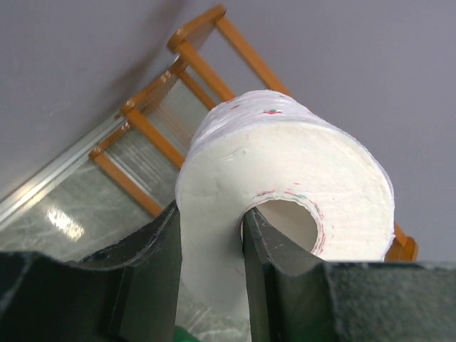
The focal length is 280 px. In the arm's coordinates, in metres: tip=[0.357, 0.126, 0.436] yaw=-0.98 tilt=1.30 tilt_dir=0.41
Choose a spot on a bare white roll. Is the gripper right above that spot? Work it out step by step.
Bare white roll: at (261, 149)
Spot straight below the gripper: (215, 205)
Error right in the picture: about -0.006 m, ignoring height (the point only appears right of the landing spot because of the viewpoint)
Error up in the picture: about 0.013 m
Picture right, in the arm's axes = (cos(yaw), sin(yaw)) = (cos(-0.98), sin(-0.98)) = (0.557, -0.830)
Picture up, in the arm's axes = (-sin(yaw), cos(yaw)) = (0.830, 0.557)
Move = error right * picture right + error up * picture up = -0.006 * (0.557, -0.830) + 0.013 * (0.830, 0.557) = (0.007, 0.012) m
Target = tip + move = (0.357, 0.126) + (0.007, 0.012) = (0.364, 0.138) m
Length of the move = sqrt(0.007^2 + 0.012^2) = 0.014 m
Lined up (within 0.02 m)? 0.014 < 0.02, so yes
